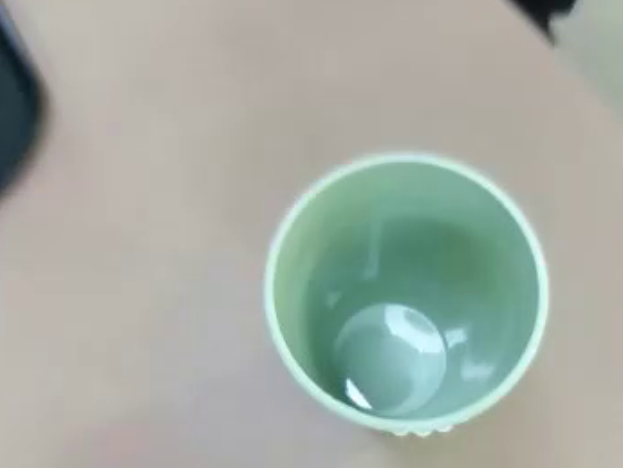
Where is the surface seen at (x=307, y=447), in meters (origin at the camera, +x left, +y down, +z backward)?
(0.003, 0.112, -0.334)

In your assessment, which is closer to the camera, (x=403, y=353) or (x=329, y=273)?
(x=329, y=273)

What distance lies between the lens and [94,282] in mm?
374

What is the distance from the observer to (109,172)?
1.300 feet

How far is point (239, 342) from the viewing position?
1.165ft

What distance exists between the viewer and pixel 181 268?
0.372 meters

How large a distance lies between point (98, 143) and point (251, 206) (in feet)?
0.371

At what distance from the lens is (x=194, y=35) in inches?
16.71

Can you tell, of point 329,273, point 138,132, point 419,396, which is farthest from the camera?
point 138,132

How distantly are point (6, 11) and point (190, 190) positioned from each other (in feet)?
0.764

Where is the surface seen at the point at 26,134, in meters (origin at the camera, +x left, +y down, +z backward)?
(0.188, -0.069, -0.404)

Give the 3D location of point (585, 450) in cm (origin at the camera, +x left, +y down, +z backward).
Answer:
(-14.8, 11.6, -32.0)

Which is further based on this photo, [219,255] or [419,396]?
[219,255]

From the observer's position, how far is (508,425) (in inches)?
12.92

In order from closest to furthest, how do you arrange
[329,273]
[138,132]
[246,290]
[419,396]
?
1. [329,273]
2. [419,396]
3. [246,290]
4. [138,132]

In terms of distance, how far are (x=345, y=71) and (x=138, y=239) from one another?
0.162 meters

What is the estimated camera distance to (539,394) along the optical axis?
332mm

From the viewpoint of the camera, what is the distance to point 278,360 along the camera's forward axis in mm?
350

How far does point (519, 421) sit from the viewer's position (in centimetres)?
32.8

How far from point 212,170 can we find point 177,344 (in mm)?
104

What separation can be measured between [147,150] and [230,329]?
4.95 inches

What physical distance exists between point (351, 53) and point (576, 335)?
0.221 meters
